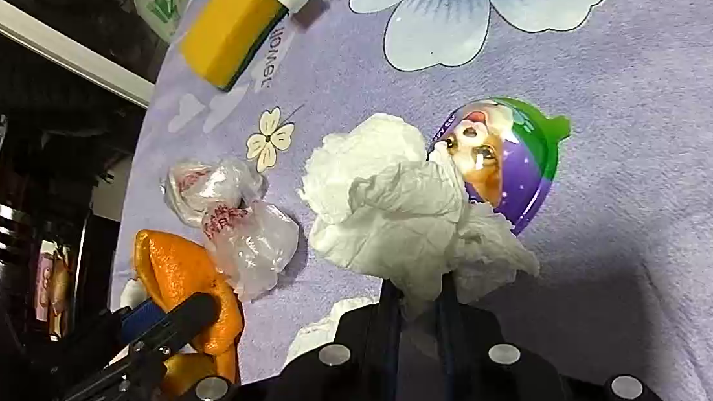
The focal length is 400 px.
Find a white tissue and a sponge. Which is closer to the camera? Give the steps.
White tissue: at (399, 219), depth: about 9.9 cm
Sponge: at (234, 23), depth: about 23.8 cm
Compare the depths: 9.9 < 23.8
Closer: white tissue
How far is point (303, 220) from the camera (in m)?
0.19
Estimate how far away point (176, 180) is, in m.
0.20
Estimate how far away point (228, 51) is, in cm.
24.5
